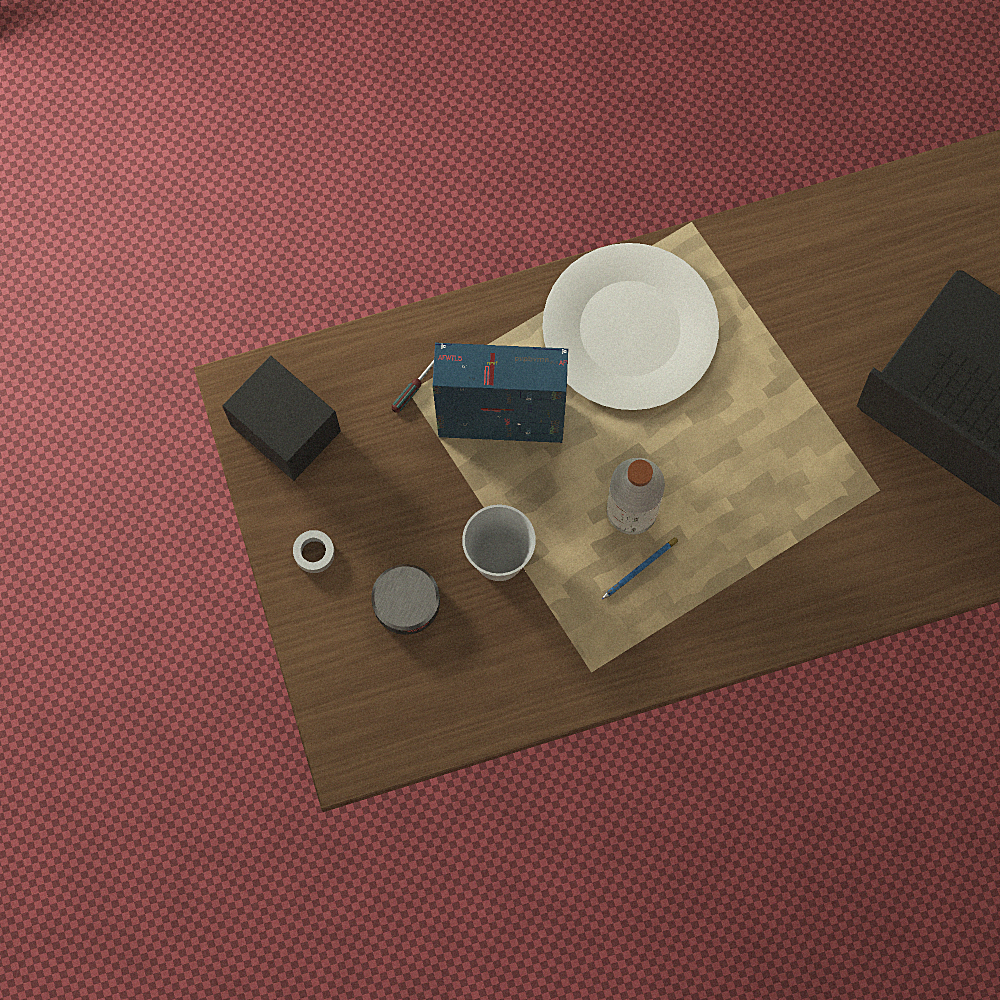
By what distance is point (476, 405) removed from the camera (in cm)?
263.7

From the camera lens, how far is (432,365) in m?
2.795

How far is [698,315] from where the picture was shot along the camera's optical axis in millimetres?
2808

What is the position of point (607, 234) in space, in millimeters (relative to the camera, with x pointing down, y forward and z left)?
(-440, 3576, -178)

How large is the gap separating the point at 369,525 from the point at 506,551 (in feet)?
0.584

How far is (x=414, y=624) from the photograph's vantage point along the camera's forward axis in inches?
105.60

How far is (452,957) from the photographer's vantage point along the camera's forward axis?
3.279 m

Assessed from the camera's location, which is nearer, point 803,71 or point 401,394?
point 401,394

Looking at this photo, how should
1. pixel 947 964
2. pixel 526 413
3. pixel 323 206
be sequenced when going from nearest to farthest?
pixel 526 413, pixel 947 964, pixel 323 206

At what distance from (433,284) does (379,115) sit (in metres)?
0.316

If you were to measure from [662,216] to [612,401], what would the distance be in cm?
88.6

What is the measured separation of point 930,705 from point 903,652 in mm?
92

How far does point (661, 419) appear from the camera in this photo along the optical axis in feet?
9.135

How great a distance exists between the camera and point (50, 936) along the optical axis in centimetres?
329.0

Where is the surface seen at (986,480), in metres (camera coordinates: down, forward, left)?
(-0.024, 2.671, -0.602)

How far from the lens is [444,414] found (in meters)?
2.680

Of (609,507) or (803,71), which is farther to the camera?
(803,71)

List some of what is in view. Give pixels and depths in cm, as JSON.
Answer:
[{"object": "can", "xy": [405, 599], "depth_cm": 269.0}, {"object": "plate", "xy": [632, 325], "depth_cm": 281.3}]
